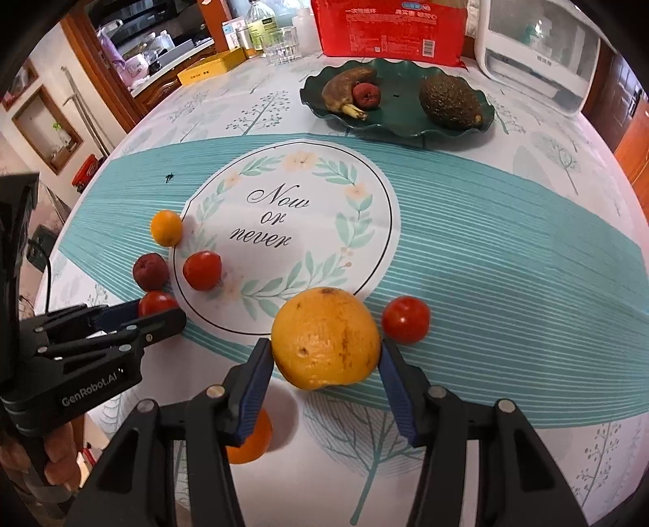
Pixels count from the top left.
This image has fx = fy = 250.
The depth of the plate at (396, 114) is 22.2 cm.
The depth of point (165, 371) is 15.2 cm.
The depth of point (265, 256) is 17.7 cm.
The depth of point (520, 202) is 16.7 cm.
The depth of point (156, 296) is 15.0 cm.
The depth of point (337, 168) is 20.4 cm.
